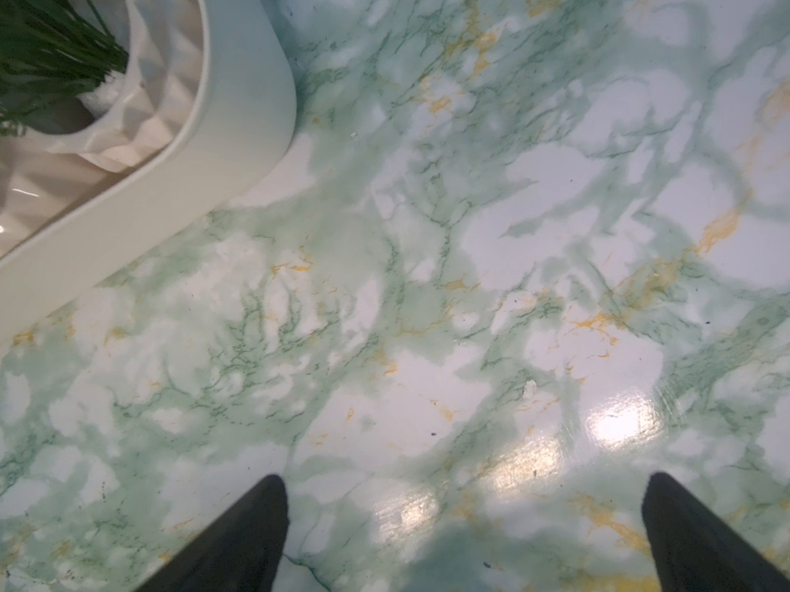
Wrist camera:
how far to strafe and how far to raise or lower to aim at the potted gypsophila seen at (28, 35)
Answer:
Left: 143 mm; up: 102 mm
How far is the potted gypsophila seen at (28, 35) beyond where the jaws currently end, along the gripper axis?
Answer:
82 mm
